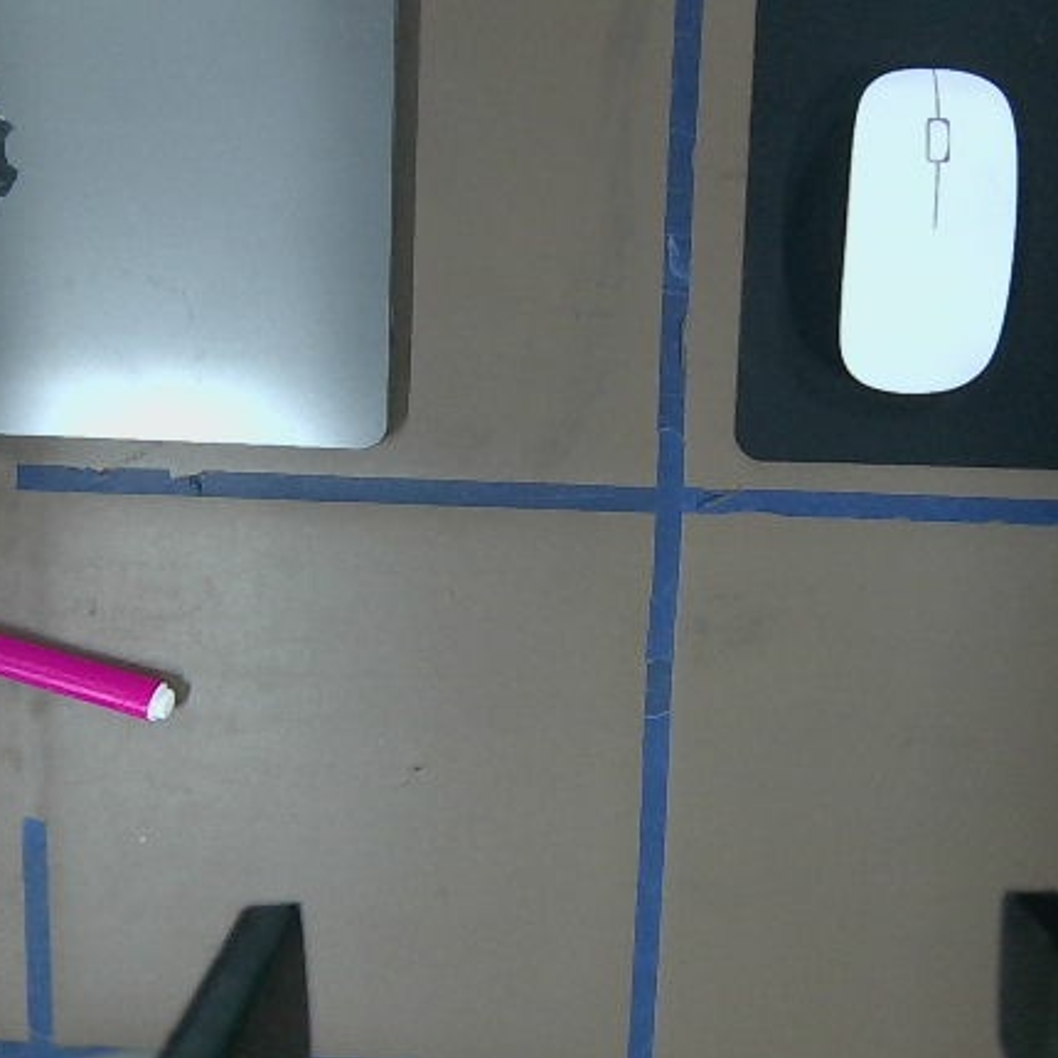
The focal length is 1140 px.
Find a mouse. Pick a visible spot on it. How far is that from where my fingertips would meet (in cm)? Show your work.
Where the fingertips would meet: at (647, 931), depth ≈ 16.0 cm
Mouse: at (936, 173), depth ≈ 39.5 cm
Forward = object depth − fingertip depth = 39.5 − 16.0 = 23.5 cm
Right of the fingertips ≈ 11.6 cm
Down from the fingertips ≈ -17.5 cm
Total distance = √(forward² + right² + down²) = √(23.5² + 11.6² + (-17.5)²) = 31.5 cm
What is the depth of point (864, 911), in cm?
45.0
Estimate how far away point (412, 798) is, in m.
0.45
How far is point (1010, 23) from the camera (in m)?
0.41
